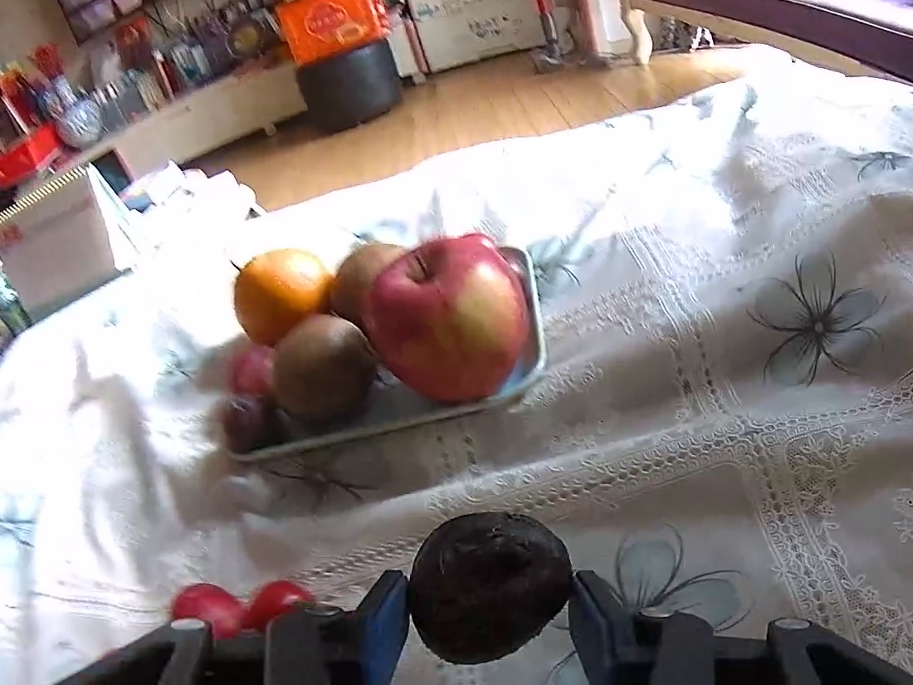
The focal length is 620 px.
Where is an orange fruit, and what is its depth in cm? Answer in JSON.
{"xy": [280, 288], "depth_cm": 35.7}
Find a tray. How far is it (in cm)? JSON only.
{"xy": [395, 408], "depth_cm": 32.0}
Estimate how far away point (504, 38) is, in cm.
234.1
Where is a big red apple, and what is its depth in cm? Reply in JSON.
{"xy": [446, 310], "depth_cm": 26.4}
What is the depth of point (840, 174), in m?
0.332
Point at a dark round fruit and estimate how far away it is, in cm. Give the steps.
Position in the image: (492, 577)
Edge pixels: (425, 643), (543, 525)
Size in pixels = √((543 - 425)² + (643 - 525)²) = 167 px
Physical size ≈ 3.5 cm
Depth = focal length × physical size / size in pixels = 620 × 3.5 / 167 = 13.0 cm
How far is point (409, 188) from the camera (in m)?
0.536
